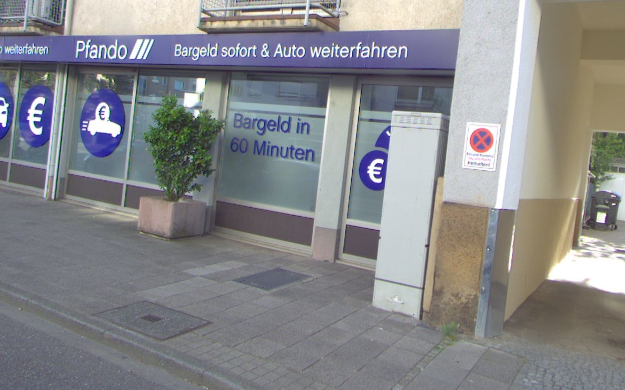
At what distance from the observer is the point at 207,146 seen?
24.6 ft

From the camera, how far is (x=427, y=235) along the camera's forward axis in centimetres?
483

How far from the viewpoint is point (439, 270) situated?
4680 mm

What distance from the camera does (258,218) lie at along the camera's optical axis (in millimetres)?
7651

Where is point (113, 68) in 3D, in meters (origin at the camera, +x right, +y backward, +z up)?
(-3.40, -9.12, 2.12)

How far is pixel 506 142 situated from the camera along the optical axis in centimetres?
444

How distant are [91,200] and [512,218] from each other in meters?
7.70

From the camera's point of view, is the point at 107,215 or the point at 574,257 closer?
the point at 107,215

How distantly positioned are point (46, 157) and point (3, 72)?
3.01 m

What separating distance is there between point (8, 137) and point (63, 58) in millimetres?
4239

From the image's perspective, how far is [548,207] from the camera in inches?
280

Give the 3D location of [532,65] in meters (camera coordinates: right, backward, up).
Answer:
(1.99, -4.54, 1.13)

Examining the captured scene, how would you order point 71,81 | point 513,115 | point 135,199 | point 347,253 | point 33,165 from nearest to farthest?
point 513,115 < point 347,253 < point 135,199 < point 71,81 < point 33,165

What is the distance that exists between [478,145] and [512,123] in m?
0.34

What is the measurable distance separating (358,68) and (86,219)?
5.06 meters

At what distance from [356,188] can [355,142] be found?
618 mm

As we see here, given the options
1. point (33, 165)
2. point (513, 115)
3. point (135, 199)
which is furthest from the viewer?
point (33, 165)

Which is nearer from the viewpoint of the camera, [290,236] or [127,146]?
[290,236]

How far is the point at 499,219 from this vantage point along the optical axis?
173 inches

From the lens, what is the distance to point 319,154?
7.14 m

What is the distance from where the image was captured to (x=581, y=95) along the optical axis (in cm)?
975

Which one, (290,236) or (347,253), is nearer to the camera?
(347,253)

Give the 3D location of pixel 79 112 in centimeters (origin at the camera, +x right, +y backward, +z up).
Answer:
(-434, -998, 149)
